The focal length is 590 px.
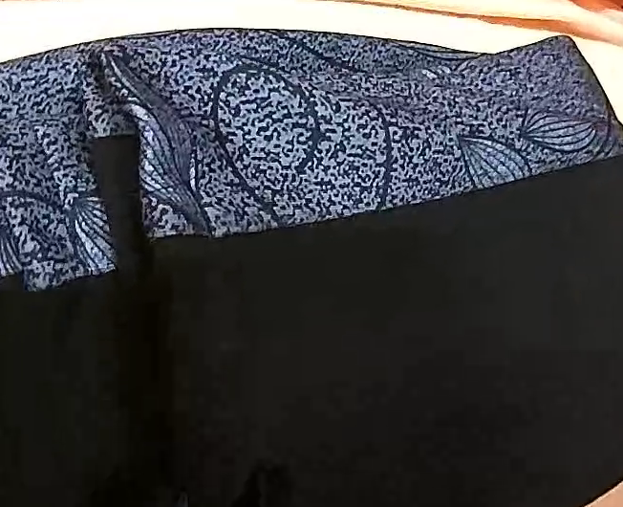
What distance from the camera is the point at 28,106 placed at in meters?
0.161

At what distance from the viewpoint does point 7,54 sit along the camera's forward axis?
0.650 ft

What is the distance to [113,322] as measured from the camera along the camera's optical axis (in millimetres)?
140

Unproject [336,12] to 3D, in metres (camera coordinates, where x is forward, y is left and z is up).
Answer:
(0.267, -0.015, 0.116)

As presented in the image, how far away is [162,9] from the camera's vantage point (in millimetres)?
229

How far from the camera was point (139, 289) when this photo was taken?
14.6cm

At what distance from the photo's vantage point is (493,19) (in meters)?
0.322

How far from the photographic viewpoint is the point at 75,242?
0.482 ft

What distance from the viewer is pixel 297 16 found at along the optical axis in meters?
0.256

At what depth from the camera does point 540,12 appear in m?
0.341
